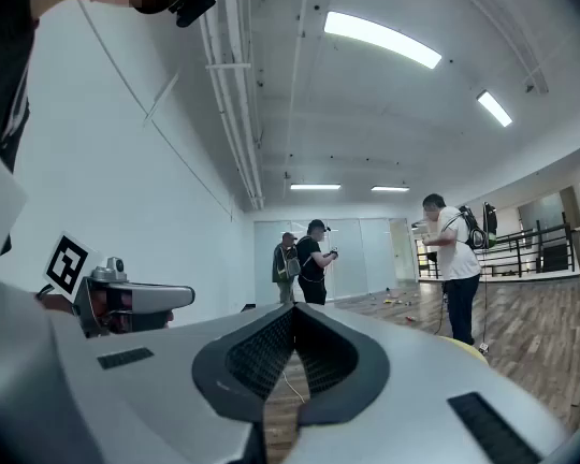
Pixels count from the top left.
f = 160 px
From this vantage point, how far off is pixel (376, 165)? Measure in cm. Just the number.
419.2
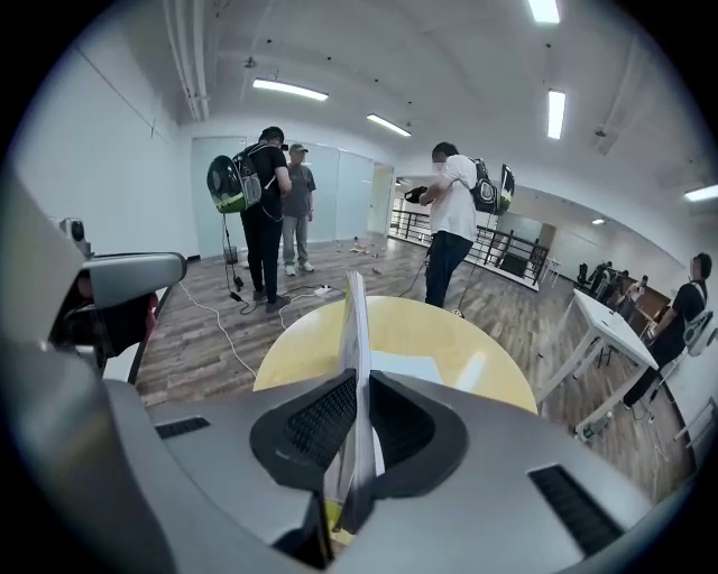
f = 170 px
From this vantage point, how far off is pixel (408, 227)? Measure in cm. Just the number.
550.9
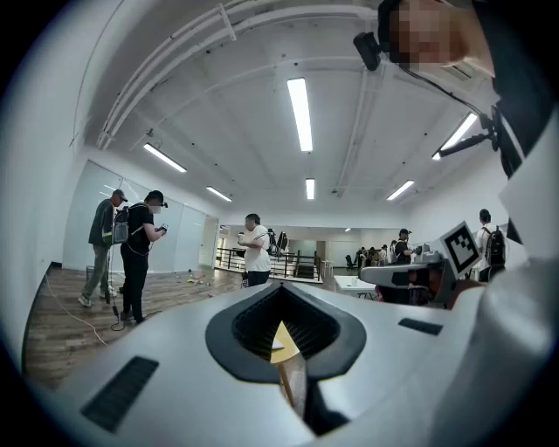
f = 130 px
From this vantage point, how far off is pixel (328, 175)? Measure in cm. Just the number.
407.2
